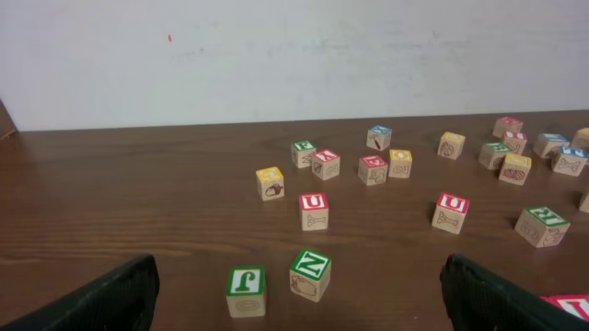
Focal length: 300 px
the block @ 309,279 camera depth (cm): 25
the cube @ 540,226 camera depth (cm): 30
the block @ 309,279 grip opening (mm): 36
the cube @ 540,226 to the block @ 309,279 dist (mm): 248
